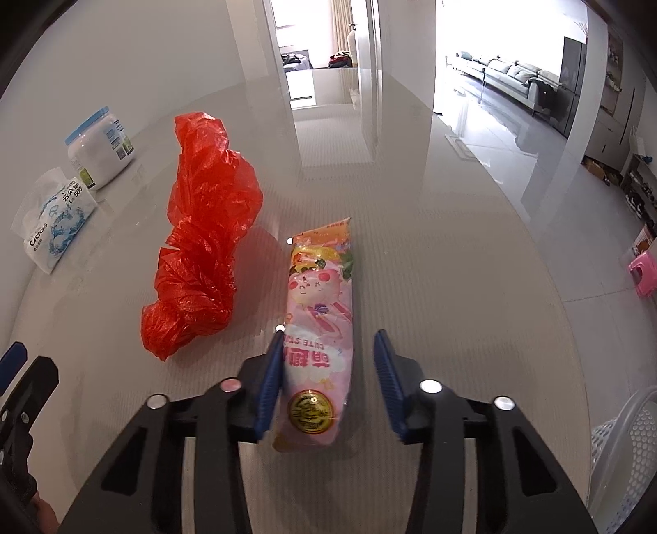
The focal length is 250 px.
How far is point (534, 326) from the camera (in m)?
0.12
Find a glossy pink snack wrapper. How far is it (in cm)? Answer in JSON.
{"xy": [320, 328], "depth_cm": 11.3}
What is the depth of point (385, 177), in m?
0.21
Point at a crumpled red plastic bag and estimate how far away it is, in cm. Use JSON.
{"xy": [201, 242], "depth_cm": 11.5}
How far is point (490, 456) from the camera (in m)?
0.05
